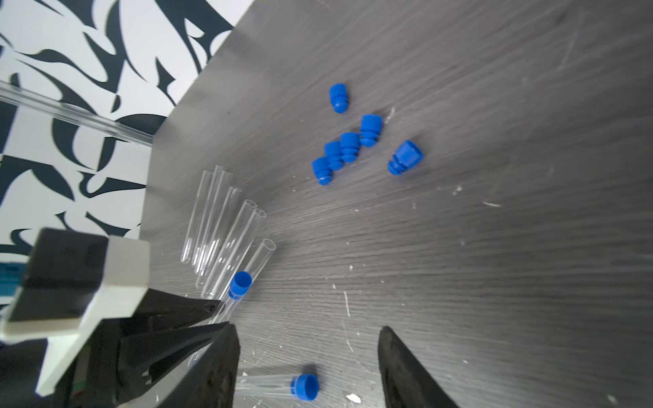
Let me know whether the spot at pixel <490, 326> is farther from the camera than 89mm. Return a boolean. true
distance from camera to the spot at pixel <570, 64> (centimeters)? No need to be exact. 11cm
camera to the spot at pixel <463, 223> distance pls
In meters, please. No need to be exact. 0.13m
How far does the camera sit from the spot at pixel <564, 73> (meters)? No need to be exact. 0.11m
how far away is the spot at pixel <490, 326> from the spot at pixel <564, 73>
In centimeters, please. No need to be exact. 12cm
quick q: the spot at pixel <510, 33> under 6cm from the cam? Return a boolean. false
